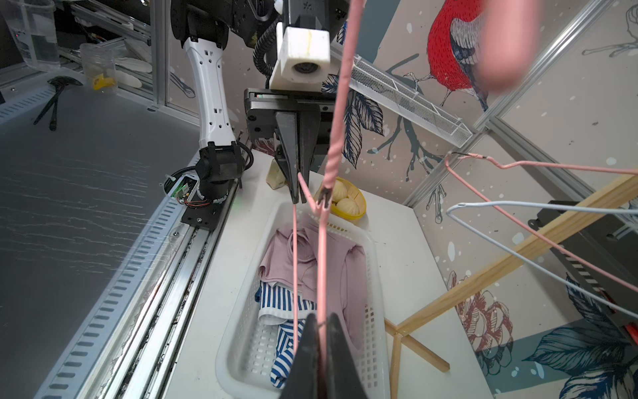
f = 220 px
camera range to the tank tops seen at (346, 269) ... 41.9 cm
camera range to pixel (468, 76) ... 71.2 cm
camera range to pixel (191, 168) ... 57.0 cm
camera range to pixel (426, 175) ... 95.2 cm
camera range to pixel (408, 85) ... 72.7 cm
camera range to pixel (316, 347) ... 7.7 cm
